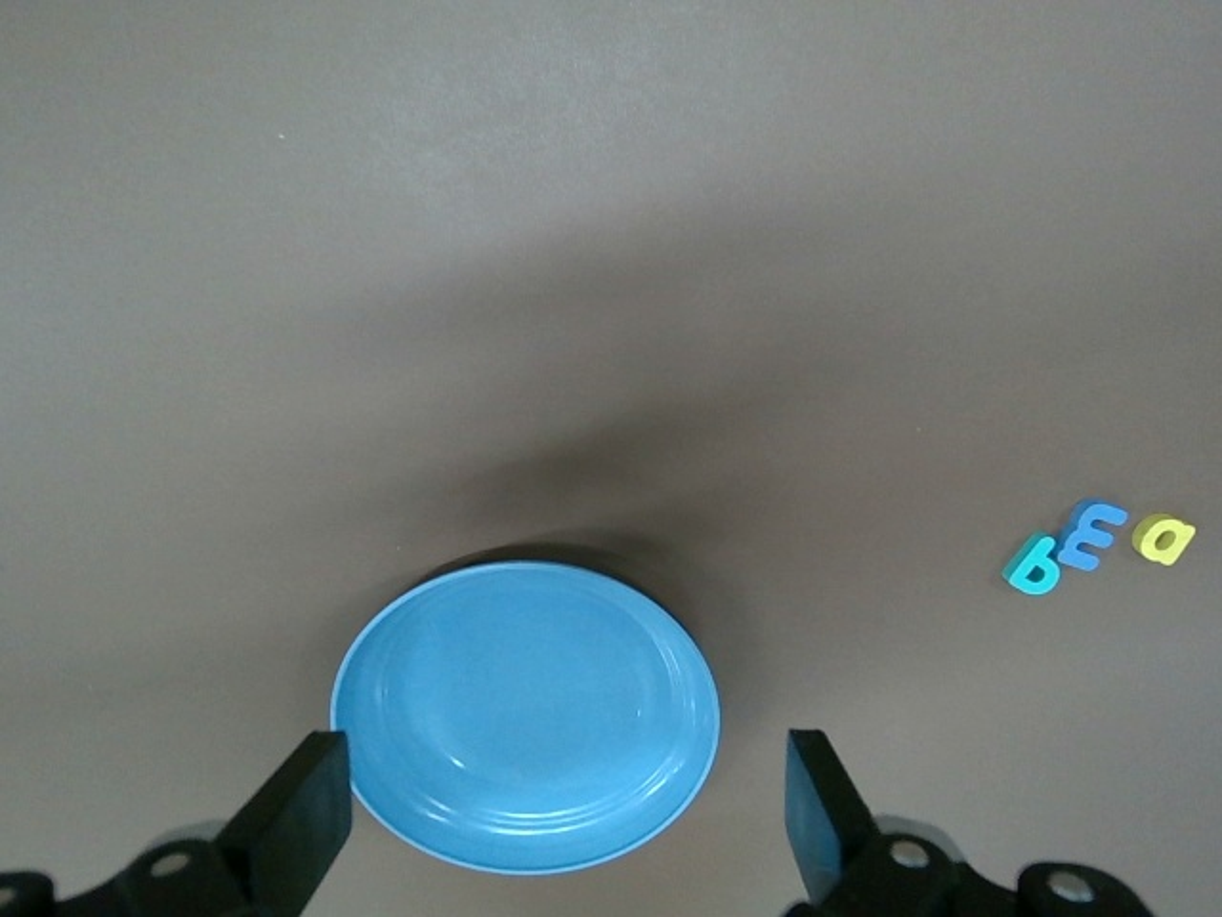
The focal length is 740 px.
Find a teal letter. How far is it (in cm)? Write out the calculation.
Location: (1033, 572)
Endpoints: (1019, 589), (1055, 547)
Apparent size = sqrt((1055 - 1019)**2 + (589 - 547)**2) = 55 px
Real size ~ 3.0 cm
Distance from the camera = focal length * real size / apparent size = 740 * 3.0 / 55 = 40.4 cm
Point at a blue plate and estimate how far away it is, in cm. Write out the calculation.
Location: (524, 705)
Endpoints: (333, 718), (718, 718)
Apparent size = 718 - 333 = 385 px
Real size ~ 19.4 cm
Distance from the camera = focal length * real size / apparent size = 740 * 19.4 / 385 = 37.3 cm
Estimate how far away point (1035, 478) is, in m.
0.370
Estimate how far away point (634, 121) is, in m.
0.303
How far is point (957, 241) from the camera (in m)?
0.326
